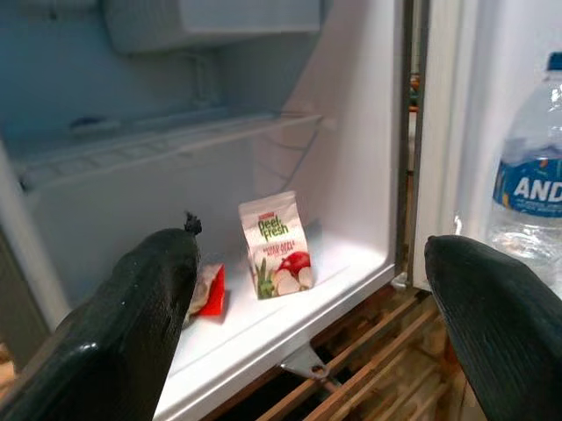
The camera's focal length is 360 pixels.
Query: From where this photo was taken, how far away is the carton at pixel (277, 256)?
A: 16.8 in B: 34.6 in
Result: A
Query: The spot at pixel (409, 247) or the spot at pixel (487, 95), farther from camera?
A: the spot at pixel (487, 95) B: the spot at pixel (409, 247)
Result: B
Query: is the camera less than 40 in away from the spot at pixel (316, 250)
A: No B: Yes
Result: B
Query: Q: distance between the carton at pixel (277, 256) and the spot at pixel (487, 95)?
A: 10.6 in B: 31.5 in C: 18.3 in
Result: A
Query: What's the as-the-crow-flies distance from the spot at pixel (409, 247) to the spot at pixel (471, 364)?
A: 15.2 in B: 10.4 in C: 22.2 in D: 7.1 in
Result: A
